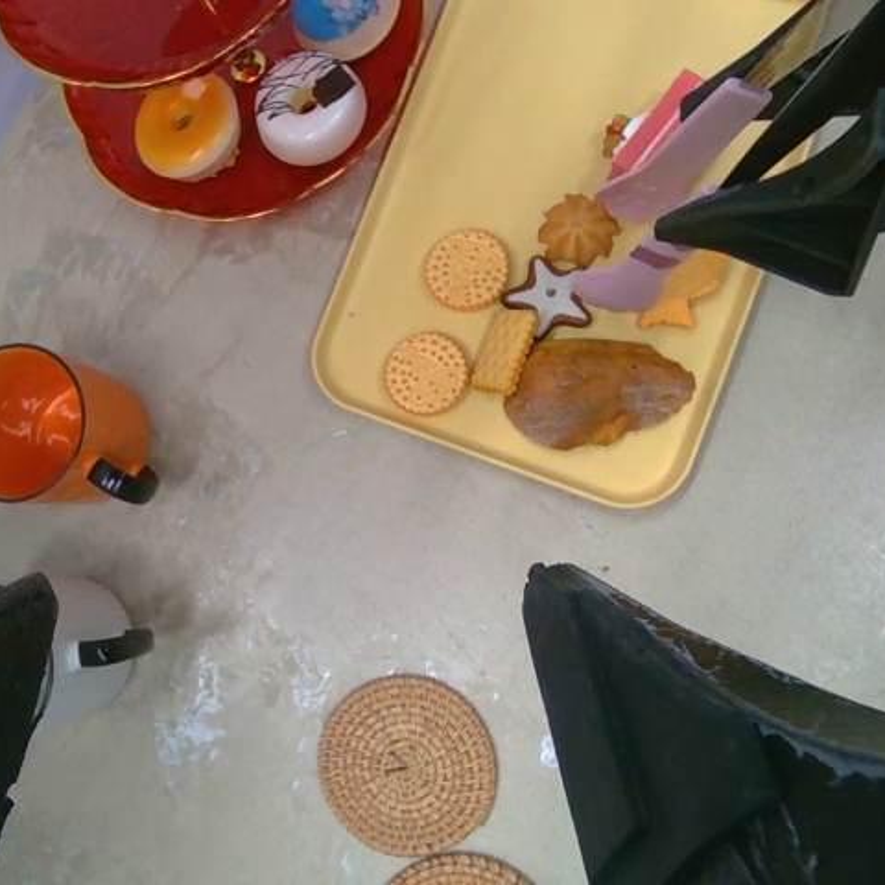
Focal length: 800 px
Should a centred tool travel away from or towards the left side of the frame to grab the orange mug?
Towards
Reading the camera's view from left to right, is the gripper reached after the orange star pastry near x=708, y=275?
No
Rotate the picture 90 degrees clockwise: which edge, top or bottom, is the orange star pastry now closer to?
Bottom
